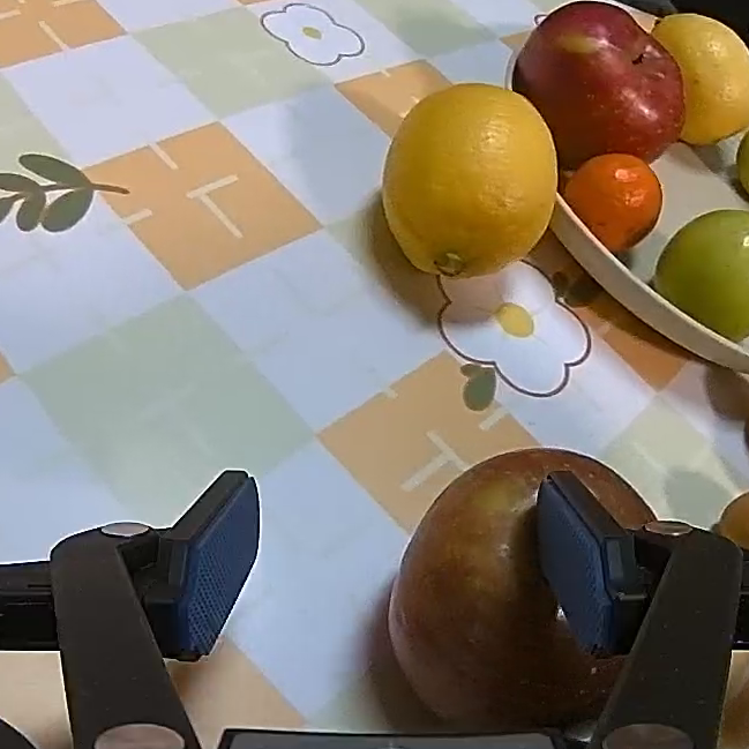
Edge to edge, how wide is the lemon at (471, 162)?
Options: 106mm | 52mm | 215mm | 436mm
52mm
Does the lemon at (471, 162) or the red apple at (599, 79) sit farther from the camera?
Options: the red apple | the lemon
the red apple
